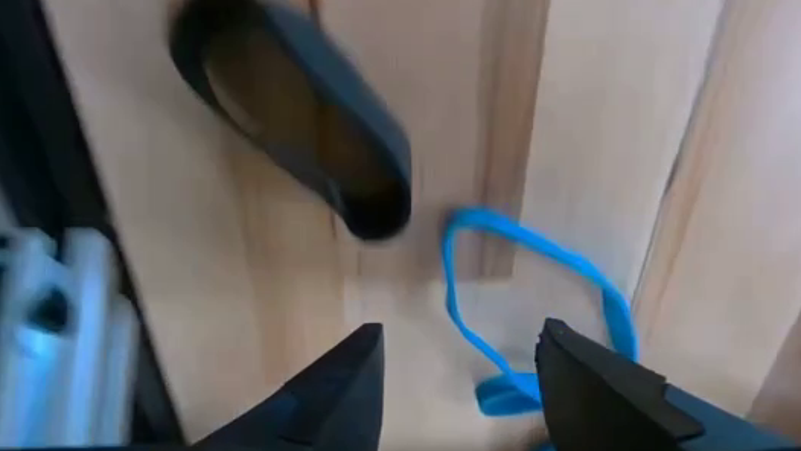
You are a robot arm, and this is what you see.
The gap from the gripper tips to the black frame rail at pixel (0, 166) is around 0.106 m.
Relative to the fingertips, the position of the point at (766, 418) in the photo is lower.
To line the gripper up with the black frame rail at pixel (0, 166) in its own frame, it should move 0.099 m left and 0.038 m up.
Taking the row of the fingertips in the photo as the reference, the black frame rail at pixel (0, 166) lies above it.
